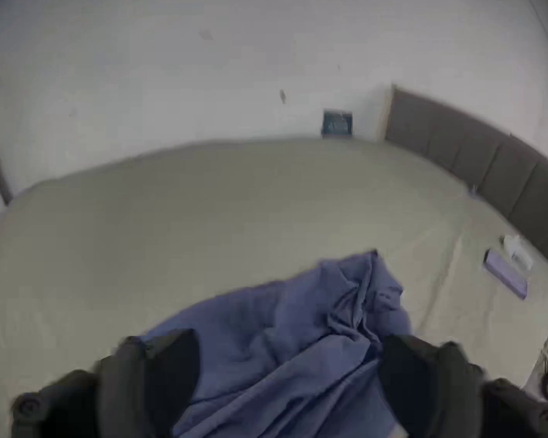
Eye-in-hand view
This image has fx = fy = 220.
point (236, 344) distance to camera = 220 mm
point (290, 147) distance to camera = 847 mm
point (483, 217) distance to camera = 487 mm
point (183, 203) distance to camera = 488 mm
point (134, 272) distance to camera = 317 mm
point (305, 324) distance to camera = 230 mm
